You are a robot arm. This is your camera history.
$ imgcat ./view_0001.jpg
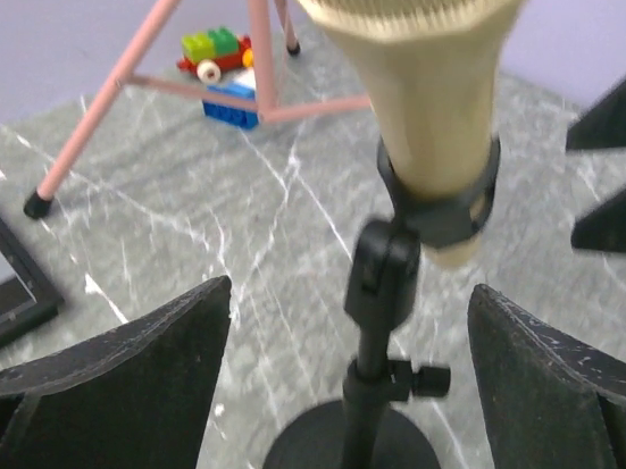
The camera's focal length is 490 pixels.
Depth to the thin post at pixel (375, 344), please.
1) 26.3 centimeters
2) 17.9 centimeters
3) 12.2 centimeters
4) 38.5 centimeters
2
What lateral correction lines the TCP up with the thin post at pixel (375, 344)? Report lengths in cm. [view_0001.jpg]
0.8 centimeters to the right
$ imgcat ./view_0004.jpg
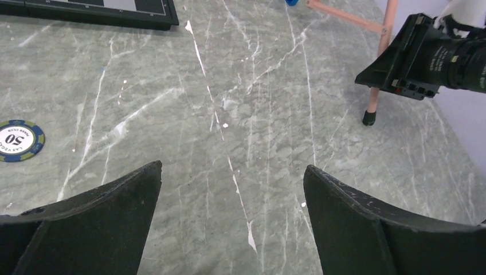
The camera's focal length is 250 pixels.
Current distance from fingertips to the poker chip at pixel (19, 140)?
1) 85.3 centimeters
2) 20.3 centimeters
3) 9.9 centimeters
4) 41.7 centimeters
2
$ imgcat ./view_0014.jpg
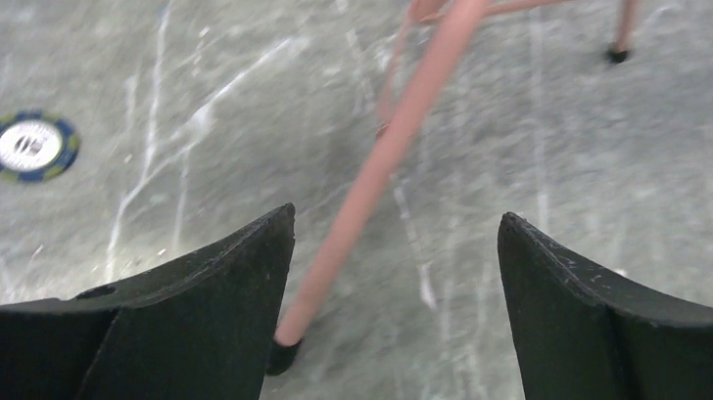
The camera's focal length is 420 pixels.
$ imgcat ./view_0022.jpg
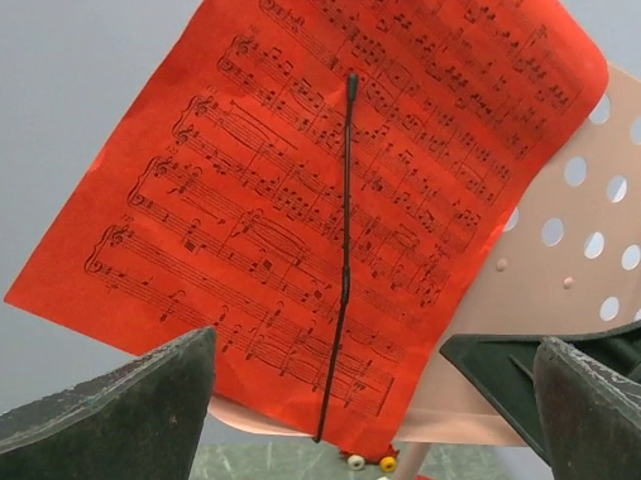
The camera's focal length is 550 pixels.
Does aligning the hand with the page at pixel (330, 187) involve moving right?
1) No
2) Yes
1
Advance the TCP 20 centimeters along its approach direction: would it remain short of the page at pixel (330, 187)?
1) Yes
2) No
2
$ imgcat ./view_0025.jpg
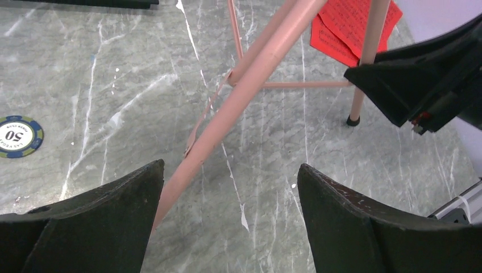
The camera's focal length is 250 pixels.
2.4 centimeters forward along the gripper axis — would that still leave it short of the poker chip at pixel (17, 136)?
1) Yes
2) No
1
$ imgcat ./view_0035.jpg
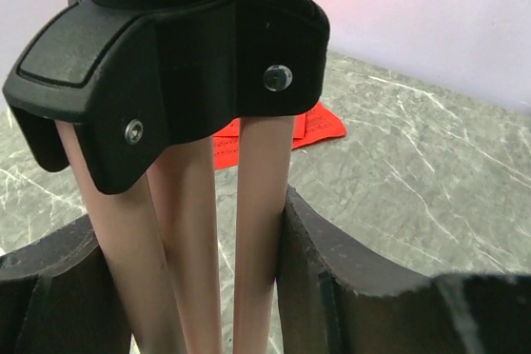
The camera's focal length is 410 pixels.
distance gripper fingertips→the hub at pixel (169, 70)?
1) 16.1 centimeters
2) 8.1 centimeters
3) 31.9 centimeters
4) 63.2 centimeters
2
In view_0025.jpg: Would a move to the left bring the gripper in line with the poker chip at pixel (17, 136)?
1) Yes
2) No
1
